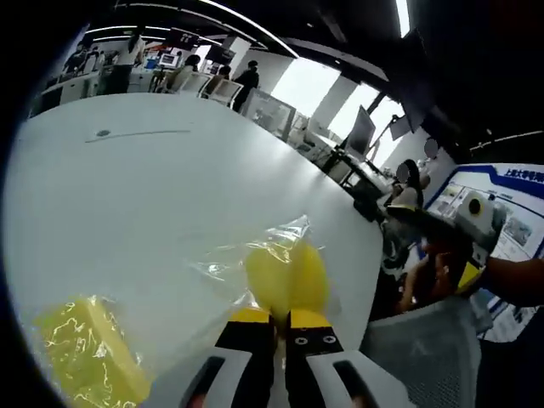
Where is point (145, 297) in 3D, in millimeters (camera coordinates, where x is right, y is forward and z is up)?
(-117, 112, -69)

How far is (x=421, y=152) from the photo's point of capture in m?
2.478

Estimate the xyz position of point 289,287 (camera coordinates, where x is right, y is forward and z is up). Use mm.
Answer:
(5, 97, -39)

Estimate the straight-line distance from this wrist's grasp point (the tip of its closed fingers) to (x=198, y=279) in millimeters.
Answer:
85

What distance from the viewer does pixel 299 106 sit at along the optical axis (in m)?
3.509

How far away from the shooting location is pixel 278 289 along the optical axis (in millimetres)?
96

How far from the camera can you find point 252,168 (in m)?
0.373

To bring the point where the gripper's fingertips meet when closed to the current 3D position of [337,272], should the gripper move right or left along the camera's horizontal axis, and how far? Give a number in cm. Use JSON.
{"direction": "right", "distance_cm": 9.6}

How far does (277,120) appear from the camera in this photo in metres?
1.205

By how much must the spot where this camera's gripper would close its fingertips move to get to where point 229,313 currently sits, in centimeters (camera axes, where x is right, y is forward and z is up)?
(-4.6, 2.4, -3.8)

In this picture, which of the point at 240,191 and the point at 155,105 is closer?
the point at 240,191

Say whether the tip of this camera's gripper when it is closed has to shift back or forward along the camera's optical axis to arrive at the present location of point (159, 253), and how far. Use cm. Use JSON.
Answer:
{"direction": "forward", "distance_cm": 2.4}

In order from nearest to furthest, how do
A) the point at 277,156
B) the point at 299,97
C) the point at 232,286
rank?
the point at 232,286 < the point at 277,156 < the point at 299,97

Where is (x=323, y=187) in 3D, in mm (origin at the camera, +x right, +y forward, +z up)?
(129, 529, 95)

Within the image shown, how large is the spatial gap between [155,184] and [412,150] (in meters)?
3.807

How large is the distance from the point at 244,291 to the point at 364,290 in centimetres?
21.8

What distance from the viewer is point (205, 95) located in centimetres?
198.7

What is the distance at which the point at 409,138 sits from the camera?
99.42 inches

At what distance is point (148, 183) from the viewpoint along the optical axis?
0.195 metres

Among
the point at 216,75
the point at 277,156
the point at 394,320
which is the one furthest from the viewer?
the point at 216,75

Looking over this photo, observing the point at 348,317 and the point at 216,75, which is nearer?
the point at 348,317

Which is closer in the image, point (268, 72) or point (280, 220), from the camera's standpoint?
point (280, 220)

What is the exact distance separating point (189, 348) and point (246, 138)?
1.745 ft

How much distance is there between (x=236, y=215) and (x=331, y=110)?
3.895 meters

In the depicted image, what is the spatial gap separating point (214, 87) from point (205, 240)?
104.56 inches

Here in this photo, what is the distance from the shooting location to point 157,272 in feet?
0.443

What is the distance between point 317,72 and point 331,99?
0.793 metres
